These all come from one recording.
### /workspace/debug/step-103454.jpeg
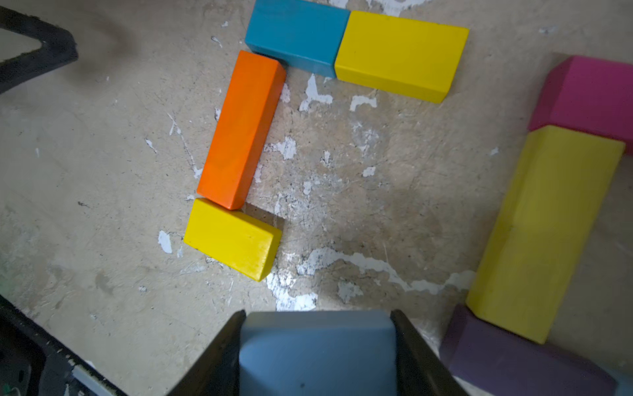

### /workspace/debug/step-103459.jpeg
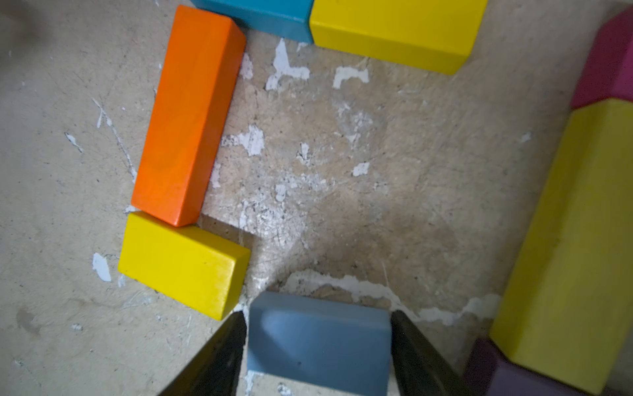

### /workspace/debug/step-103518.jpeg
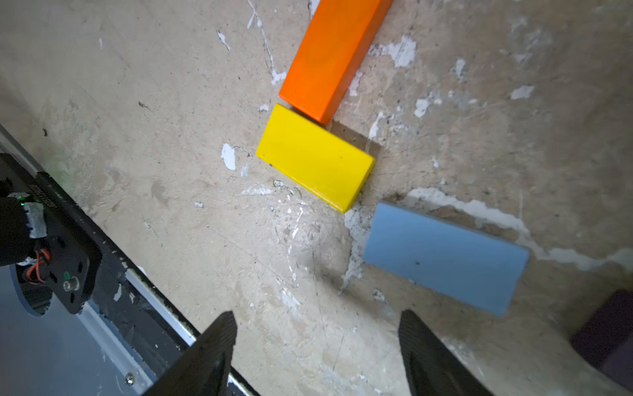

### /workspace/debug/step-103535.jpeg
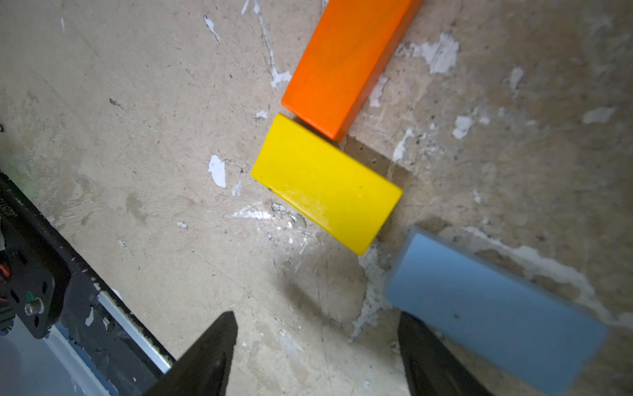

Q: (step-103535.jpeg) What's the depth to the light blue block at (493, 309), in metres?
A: Approx. 0.077 meters.
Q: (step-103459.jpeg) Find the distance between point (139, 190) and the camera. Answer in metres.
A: Approx. 0.107 meters.
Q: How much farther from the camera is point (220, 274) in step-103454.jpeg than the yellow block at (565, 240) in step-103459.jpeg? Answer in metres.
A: 0.084 meters.
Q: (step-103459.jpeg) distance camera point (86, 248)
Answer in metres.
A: Approx. 0.134 meters.
